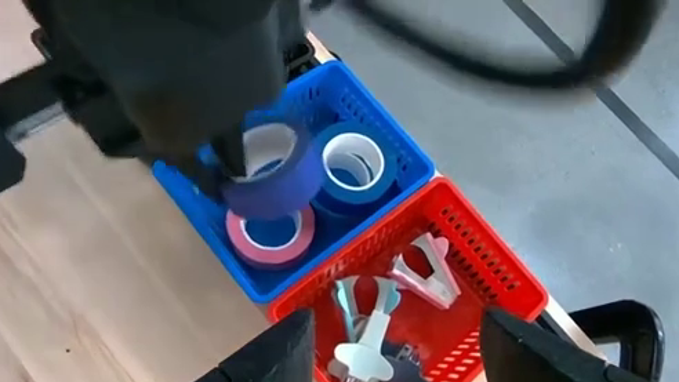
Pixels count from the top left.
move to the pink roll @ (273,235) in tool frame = 7.5cm to the left, then 4.8cm down, then 21.3cm forward
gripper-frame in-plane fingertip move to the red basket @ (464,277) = 6.7cm to the right, then 8.3cm down
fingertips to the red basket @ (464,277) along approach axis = 21.5cm
